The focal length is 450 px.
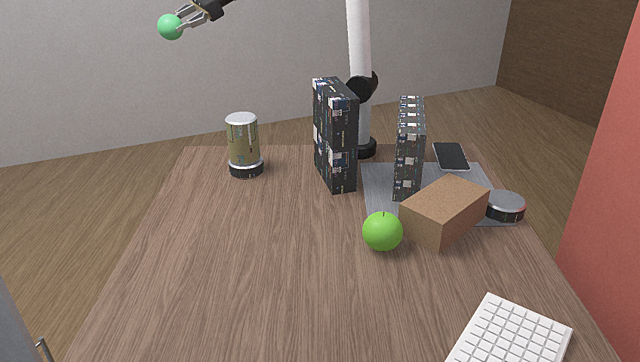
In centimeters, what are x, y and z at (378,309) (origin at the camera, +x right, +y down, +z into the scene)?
(9.4, 20.8, 73.3)

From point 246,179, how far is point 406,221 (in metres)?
0.417

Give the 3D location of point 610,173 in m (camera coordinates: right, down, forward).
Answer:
(0.761, -0.021, 1.188)

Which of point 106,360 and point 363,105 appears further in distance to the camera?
point 363,105

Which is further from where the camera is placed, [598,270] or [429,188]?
[598,270]

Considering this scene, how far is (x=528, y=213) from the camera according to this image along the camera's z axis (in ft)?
7.859

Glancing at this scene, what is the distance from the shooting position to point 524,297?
752 mm

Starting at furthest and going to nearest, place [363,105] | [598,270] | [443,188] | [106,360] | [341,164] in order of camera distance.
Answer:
[598,270]
[363,105]
[341,164]
[443,188]
[106,360]

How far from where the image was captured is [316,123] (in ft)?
3.508

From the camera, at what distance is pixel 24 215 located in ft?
7.983

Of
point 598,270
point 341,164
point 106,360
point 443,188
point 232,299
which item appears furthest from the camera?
point 598,270

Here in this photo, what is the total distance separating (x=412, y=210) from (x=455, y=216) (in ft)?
0.255

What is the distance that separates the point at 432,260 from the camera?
83.5cm

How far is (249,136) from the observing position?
3.448 ft

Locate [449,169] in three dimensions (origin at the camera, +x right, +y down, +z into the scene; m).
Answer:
(0.315, -0.028, 1.105)

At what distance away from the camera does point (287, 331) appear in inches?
27.45

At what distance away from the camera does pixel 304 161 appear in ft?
3.854

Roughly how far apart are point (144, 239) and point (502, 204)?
72.2 cm

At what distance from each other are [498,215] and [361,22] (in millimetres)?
514

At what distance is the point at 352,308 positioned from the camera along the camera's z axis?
735 millimetres

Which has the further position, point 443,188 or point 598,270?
point 598,270

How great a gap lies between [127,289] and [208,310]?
158 mm

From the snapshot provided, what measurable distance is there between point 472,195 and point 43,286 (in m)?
1.888
